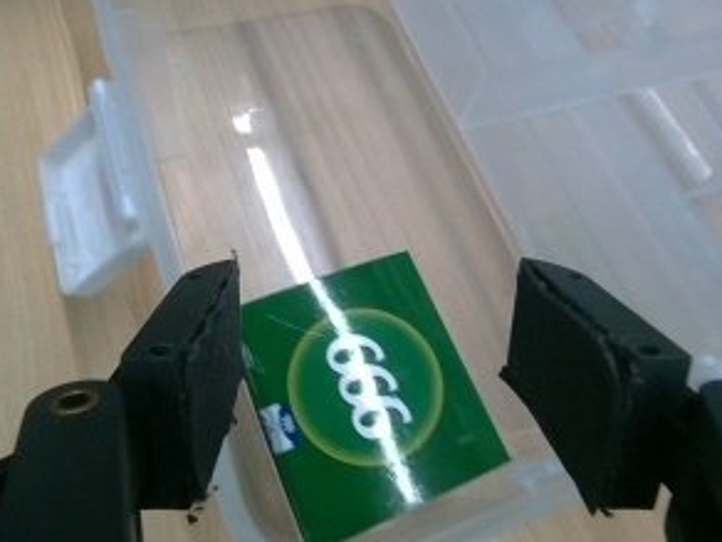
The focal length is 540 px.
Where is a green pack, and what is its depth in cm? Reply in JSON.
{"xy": [374, 421], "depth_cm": 18.0}
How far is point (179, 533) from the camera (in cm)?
23.1
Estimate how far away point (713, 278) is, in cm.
31.8
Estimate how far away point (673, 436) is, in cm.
7.0
